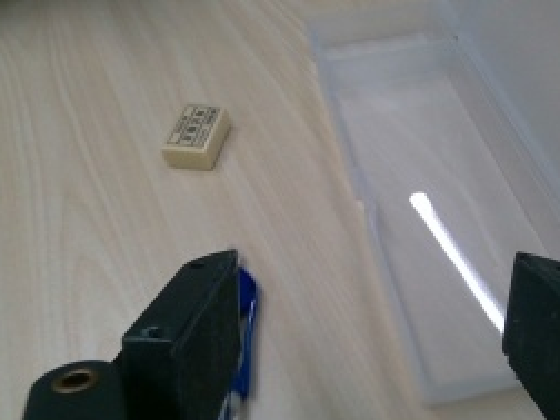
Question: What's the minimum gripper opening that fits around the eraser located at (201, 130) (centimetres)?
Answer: 2.3 cm

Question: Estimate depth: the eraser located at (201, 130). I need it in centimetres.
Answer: 22.7 cm

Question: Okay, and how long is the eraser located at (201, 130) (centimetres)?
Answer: 3.3 cm

